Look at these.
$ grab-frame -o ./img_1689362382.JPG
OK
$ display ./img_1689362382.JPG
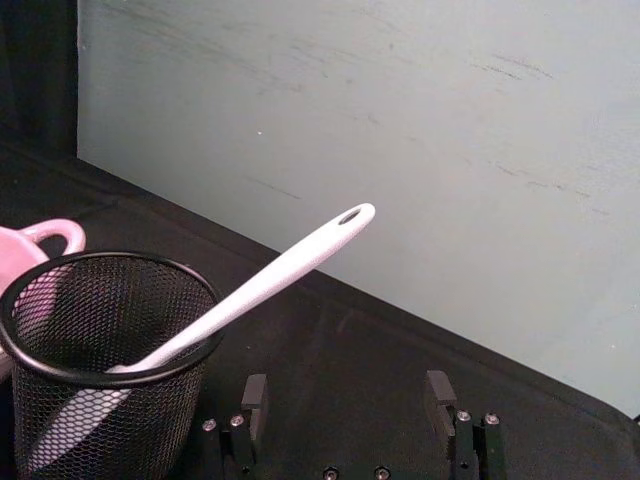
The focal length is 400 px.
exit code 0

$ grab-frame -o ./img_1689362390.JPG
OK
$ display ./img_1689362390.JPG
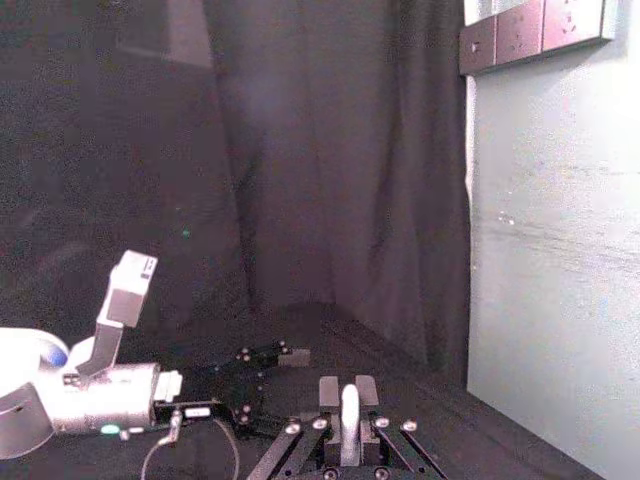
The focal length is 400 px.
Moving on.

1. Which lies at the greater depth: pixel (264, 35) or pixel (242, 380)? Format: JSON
{"value": "pixel (264, 35)"}
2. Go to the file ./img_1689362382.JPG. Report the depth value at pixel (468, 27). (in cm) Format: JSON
{"value_cm": 57.9}
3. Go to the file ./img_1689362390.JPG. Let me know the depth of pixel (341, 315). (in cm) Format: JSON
{"value_cm": 83.9}
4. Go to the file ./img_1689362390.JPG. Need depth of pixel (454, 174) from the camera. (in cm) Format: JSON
{"value_cm": 82.7}
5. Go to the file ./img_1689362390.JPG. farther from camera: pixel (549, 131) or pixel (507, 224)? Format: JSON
{"value": "pixel (507, 224)"}
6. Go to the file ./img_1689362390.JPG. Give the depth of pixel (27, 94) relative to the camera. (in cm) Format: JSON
{"value_cm": 62.7}
